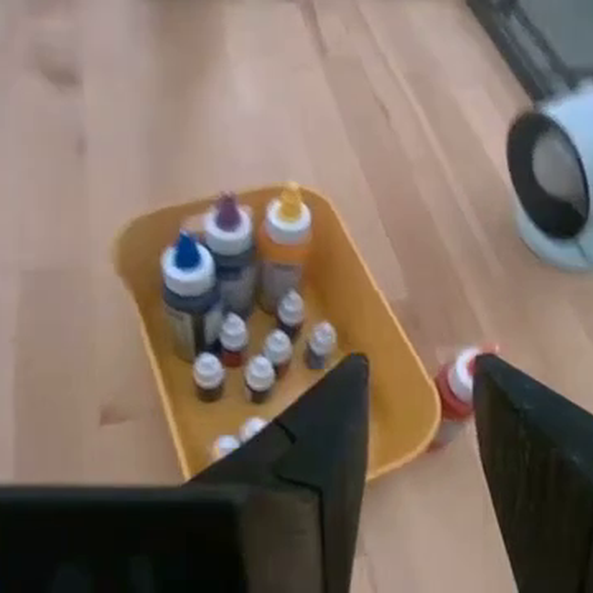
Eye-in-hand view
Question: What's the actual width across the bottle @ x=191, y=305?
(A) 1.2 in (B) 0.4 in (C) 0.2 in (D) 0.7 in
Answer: (A)

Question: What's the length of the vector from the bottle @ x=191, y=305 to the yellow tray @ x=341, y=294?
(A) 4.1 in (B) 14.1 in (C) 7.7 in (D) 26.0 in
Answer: (A)

